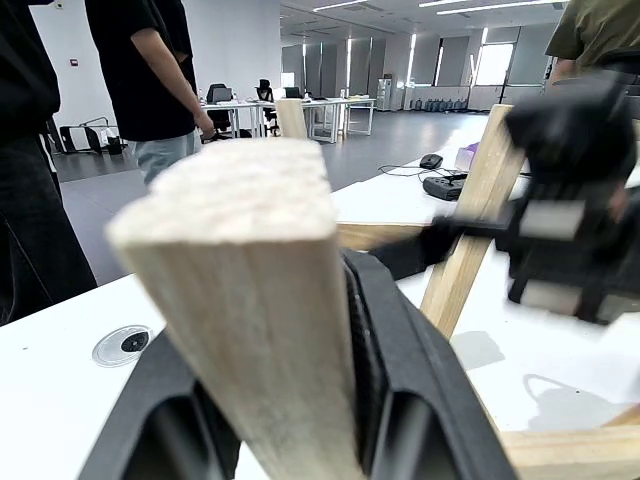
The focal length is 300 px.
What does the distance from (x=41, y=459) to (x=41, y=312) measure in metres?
0.216

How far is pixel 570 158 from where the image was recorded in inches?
5.69

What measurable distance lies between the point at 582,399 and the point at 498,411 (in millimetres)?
81

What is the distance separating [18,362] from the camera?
11.81 inches

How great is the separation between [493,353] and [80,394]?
39.2cm

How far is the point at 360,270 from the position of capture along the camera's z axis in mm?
69

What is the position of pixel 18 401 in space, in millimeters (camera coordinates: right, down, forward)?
(-263, 130, 260)

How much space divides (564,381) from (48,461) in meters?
0.431

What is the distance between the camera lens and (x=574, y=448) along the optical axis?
0.355 feet

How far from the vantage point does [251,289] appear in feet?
0.151

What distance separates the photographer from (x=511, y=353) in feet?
1.010

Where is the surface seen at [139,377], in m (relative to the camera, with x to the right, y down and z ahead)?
(-0.033, 0.023, 0.056)

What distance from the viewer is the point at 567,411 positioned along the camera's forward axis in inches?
9.92

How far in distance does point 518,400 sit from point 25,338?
50.0cm

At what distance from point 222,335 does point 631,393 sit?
381mm

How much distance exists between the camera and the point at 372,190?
0.864m

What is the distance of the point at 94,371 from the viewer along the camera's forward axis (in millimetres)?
292

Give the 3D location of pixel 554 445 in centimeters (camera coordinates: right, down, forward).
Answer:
(8.5, 6.9, 10.8)
